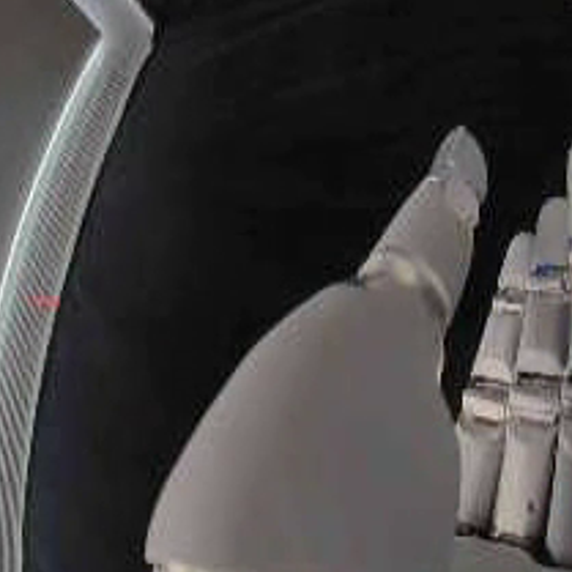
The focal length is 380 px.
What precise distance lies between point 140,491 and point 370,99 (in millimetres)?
901

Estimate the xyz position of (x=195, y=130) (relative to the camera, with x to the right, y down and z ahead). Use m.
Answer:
(-0.297, -0.383, 1.156)

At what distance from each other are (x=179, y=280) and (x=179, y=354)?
0.156 metres

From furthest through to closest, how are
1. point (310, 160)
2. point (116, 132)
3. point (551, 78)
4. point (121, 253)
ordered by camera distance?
1. point (116, 132)
2. point (121, 253)
3. point (310, 160)
4. point (551, 78)

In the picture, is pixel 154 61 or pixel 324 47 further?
pixel 154 61

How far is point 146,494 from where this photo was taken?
81.1 cm

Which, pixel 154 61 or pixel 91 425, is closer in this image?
pixel 91 425

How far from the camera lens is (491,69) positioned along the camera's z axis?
67.6cm

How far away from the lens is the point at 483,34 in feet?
2.367

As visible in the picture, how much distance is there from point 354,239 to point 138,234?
70.9 centimetres

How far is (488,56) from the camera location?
0.692 meters

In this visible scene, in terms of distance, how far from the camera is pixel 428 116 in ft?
2.366

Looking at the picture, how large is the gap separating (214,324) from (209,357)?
0.194ft

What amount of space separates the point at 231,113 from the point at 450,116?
64.7 centimetres

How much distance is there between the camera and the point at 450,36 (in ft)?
2.519

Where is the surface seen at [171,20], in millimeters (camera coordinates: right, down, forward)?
(-618, -1000, 1670)

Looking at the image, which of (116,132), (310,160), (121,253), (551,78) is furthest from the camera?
(116,132)

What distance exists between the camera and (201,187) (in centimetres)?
102.8

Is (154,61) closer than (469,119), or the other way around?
(469,119)

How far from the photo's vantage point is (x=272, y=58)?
1093 mm

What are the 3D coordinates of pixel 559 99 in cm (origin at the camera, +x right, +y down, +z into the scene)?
(51.5, -31.7, 56.6)

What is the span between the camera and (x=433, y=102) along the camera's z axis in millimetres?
726

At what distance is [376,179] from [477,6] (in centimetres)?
48.1
